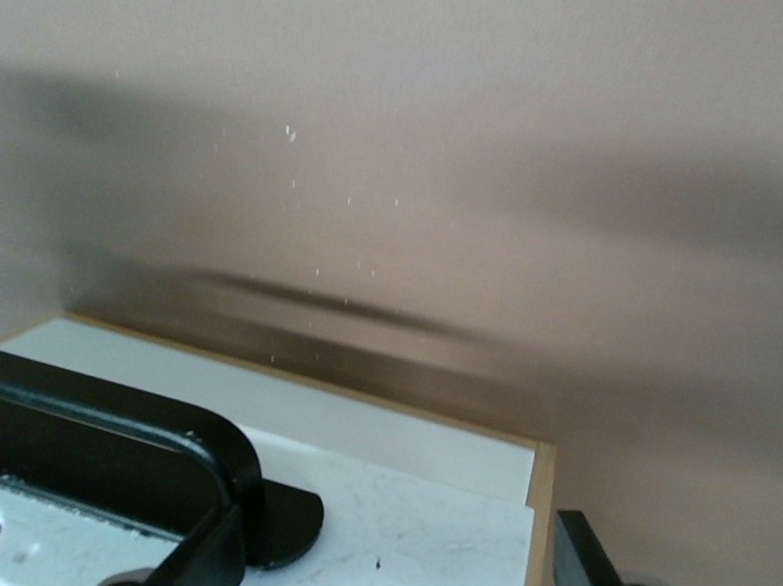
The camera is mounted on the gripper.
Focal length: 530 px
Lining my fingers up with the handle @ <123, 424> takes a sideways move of 8 cm left.
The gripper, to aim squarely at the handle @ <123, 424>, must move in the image up.
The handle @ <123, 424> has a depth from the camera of 15 cm.
